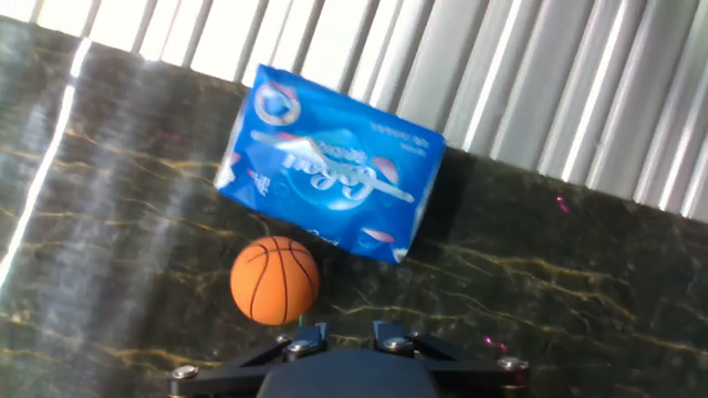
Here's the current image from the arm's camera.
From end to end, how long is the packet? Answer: 139mm
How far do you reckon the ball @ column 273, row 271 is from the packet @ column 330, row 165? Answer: 78mm
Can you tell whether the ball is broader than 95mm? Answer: no
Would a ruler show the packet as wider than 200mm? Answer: no
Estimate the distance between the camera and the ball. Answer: 324mm
